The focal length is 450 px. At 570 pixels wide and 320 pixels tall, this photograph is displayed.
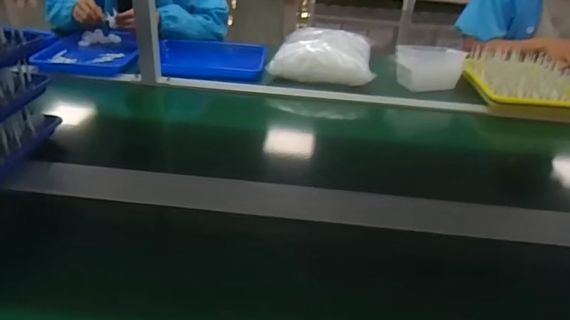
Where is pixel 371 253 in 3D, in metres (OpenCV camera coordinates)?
(0.148, 0.161, 0.765)

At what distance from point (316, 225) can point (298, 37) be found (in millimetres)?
587

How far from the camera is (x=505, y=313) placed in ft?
1.974

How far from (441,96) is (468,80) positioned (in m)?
0.103

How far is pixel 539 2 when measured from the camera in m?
1.348

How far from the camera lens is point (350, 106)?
1165 mm

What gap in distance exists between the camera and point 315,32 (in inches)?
47.93

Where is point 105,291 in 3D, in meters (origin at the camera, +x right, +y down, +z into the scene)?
(-0.296, 0.217, 0.735)

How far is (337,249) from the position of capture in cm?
79.5

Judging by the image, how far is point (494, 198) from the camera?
181.9 centimetres

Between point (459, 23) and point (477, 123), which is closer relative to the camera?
point (477, 123)

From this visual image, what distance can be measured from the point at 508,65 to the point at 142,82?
94.1 centimetres

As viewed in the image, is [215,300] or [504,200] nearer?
[215,300]

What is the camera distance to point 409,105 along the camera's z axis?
1.204 m

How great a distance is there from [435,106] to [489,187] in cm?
78.5

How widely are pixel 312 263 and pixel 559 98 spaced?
71.0 centimetres

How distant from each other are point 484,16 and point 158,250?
1225 mm

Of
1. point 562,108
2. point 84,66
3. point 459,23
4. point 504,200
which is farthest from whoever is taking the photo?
point 504,200

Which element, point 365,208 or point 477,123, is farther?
point 477,123

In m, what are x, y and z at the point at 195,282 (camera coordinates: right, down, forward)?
(-0.159, 0.219, 0.795)

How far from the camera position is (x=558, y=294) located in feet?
1.785

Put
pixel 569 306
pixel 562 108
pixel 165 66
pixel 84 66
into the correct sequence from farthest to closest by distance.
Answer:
1. pixel 165 66
2. pixel 84 66
3. pixel 562 108
4. pixel 569 306

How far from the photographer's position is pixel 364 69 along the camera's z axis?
3.652 feet
